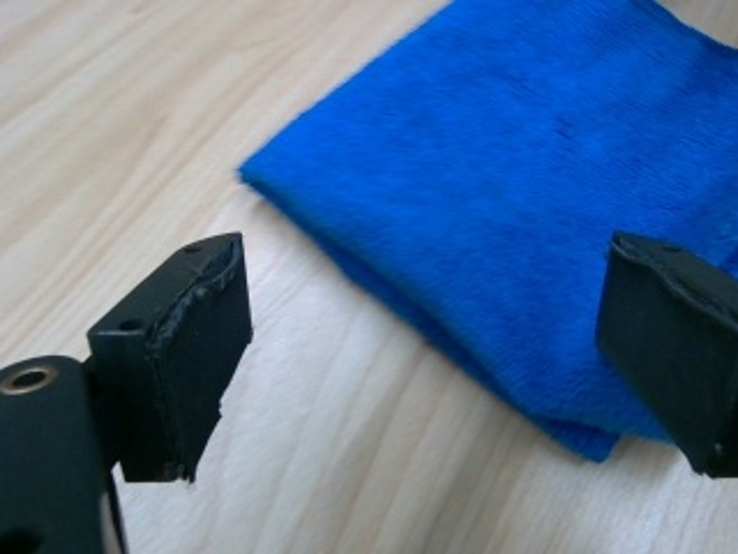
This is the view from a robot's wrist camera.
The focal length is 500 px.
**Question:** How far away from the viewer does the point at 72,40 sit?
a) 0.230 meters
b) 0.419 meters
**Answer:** a

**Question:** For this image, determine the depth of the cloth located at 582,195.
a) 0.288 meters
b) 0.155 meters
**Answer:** b

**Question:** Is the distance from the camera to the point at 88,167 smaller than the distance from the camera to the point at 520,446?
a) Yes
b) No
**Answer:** b

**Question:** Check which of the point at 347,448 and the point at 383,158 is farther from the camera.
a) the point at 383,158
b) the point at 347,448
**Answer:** a

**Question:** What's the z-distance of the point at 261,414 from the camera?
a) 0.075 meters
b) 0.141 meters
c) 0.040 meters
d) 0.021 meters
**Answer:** b

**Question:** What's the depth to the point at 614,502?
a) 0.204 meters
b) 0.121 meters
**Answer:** b

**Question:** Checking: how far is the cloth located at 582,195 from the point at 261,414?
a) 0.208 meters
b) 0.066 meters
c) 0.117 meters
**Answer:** c

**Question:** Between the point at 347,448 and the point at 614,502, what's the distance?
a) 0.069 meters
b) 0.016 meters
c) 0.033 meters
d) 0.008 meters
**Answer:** a

